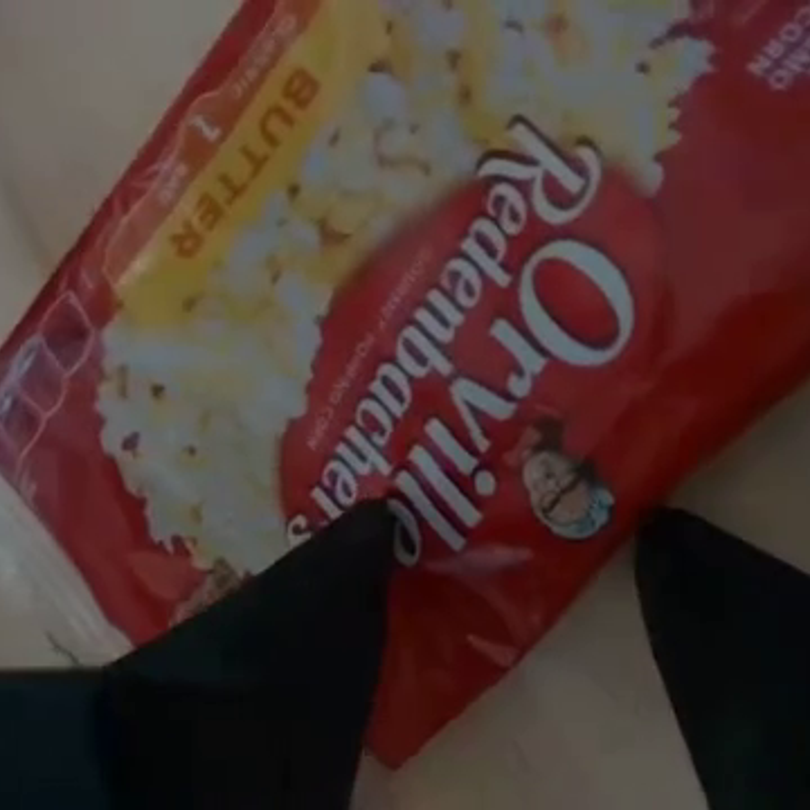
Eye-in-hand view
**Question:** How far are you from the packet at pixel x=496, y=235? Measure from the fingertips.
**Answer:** Around 0.045 m, I'd say.

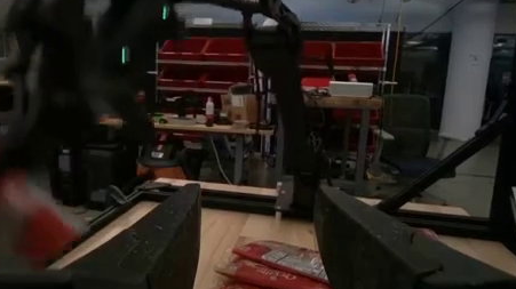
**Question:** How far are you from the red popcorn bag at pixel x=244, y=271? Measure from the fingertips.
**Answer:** Around 0.438 m, I'd say.

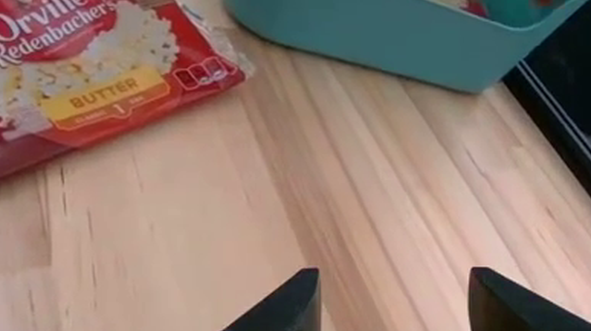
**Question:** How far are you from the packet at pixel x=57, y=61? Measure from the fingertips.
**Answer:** Around 0.226 m, I'd say.

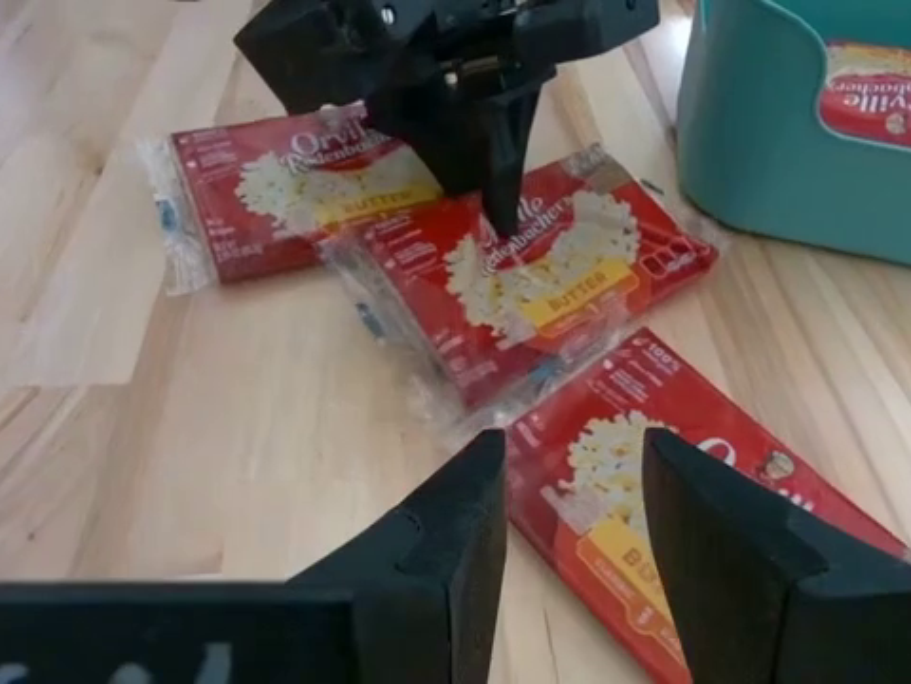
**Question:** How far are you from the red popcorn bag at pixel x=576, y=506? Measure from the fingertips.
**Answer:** Around 0.118 m, I'd say.

